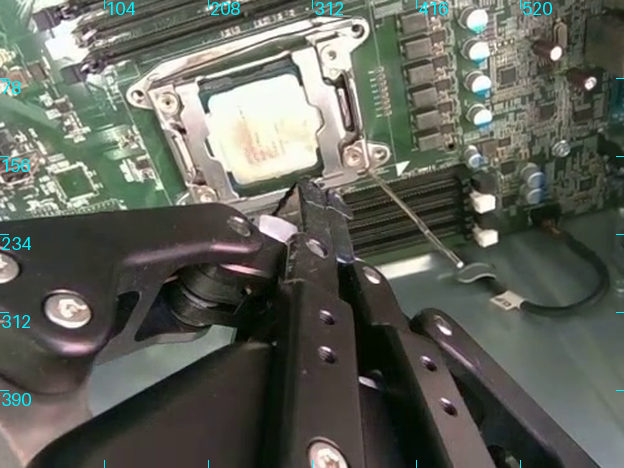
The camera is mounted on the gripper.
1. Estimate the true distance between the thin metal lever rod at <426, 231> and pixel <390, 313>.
15.3 cm
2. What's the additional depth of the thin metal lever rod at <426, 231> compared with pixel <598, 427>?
7.6 cm
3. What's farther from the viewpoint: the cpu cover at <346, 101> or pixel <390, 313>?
The cpu cover at <346, 101>
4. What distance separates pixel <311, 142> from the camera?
22.2 cm
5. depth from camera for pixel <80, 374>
6.7 cm
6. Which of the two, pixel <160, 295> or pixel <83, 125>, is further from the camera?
Pixel <83, 125>
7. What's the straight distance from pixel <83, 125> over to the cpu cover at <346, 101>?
11.4 cm
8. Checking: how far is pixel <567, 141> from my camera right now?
24.2 cm
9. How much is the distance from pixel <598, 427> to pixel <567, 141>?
12.6 cm
